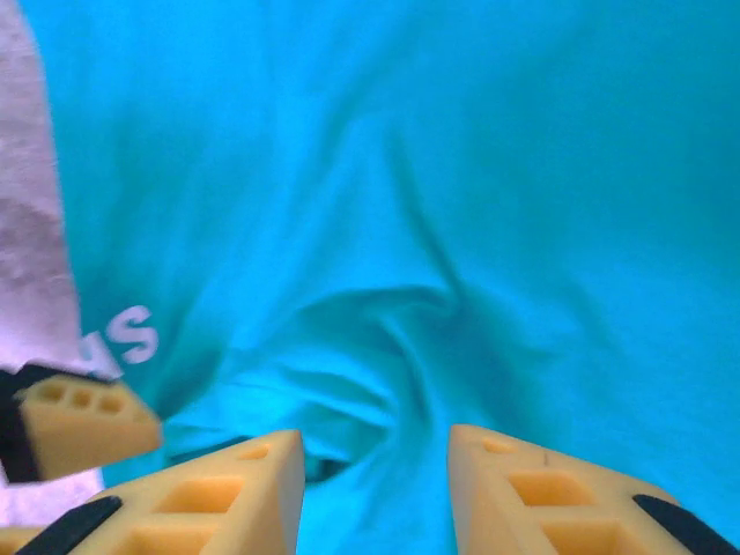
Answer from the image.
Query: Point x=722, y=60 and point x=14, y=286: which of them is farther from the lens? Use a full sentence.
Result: Between point x=722, y=60 and point x=14, y=286, the object deeper in the scene is point x=14, y=286.
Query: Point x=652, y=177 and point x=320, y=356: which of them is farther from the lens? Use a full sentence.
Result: Between point x=652, y=177 and point x=320, y=356, the object deeper in the scene is point x=320, y=356.
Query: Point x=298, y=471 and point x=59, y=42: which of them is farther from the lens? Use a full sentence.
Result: Between point x=298, y=471 and point x=59, y=42, the object deeper in the scene is point x=59, y=42.
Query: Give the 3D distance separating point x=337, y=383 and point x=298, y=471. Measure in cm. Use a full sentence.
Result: From point x=337, y=383 to point x=298, y=471 it is 12.4 cm.
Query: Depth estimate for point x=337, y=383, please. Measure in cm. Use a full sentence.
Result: Seen from the camera, point x=337, y=383 lies at a depth of 21.4 cm.
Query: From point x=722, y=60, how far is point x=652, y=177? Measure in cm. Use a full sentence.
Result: The estimated distance from point x=652, y=177 to point x=722, y=60 is 4.8 cm.
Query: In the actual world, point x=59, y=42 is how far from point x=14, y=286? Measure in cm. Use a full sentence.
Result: Point x=59, y=42 and point x=14, y=286 sit about 17.7 cm from each other.
